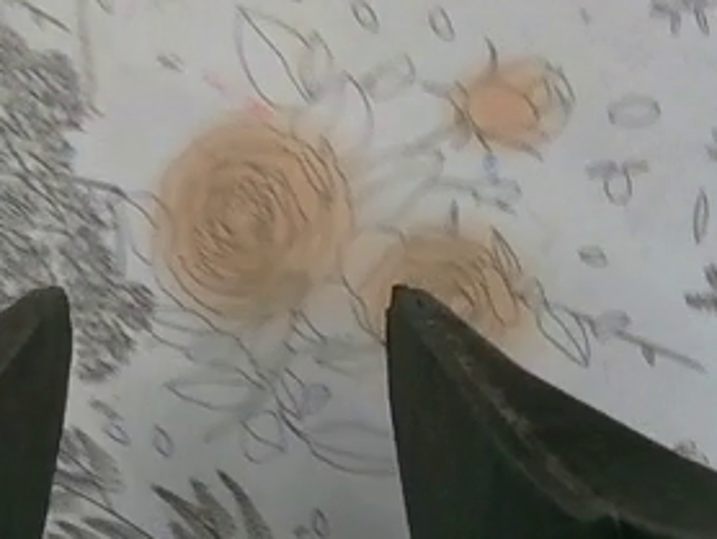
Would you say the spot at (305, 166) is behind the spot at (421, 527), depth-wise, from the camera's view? Yep
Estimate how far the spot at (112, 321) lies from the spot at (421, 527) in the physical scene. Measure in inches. 3.8 inches
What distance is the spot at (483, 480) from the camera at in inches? 3.9 inches
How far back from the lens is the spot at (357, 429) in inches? 7.5 inches
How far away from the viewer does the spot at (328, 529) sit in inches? 7.5 inches
